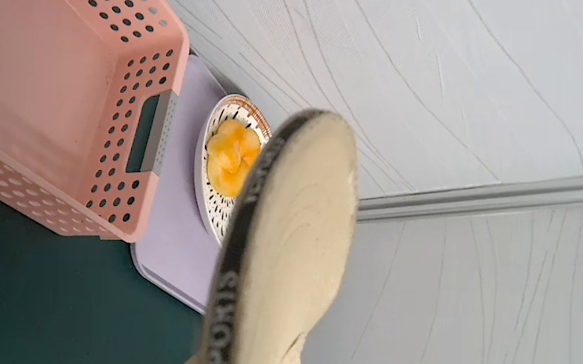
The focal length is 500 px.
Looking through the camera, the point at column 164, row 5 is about 17.7 inches away.
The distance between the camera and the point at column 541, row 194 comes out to 31.6 inches.
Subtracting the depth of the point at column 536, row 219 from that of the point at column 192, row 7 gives -8.9 inches.
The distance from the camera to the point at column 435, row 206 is 34.0 inches.
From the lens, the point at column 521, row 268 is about 30.8 inches away.
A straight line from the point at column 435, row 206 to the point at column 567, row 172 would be 7.2 inches long.
